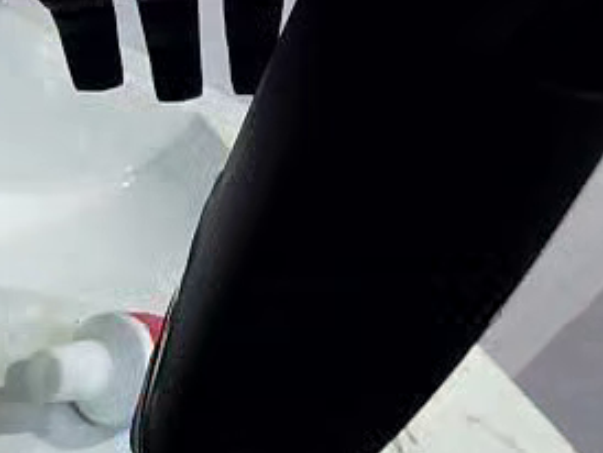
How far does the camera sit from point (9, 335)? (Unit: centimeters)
It's about 20.6 cm away.
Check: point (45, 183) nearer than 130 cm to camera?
yep
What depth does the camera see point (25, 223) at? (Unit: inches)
19.7 in, roughly.
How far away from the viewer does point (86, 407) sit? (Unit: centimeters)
It's 21.1 cm away.
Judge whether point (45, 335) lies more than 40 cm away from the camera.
nope
